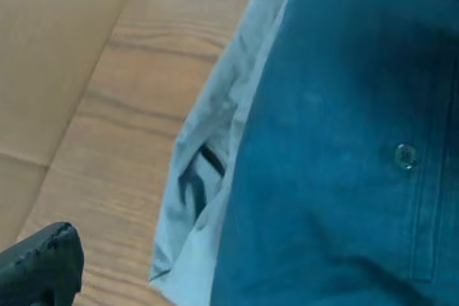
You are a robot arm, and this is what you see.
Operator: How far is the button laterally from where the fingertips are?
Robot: right by 75 mm
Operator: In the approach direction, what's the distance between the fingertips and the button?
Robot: about 149 mm
